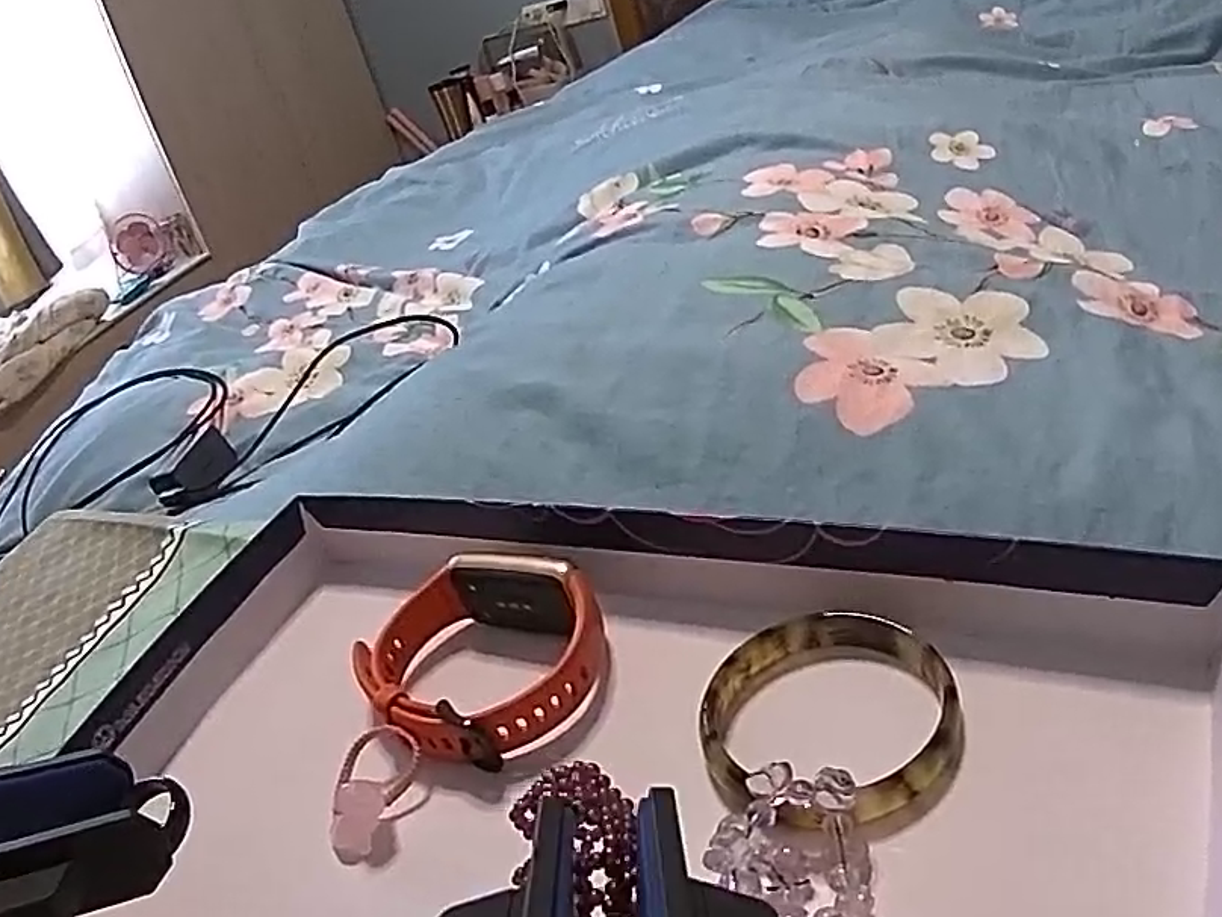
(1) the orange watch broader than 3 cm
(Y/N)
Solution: Y
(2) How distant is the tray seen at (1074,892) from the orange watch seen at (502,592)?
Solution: 16.9 cm
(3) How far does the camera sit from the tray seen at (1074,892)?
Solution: 16.5 cm
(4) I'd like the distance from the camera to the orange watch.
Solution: 26.3 cm
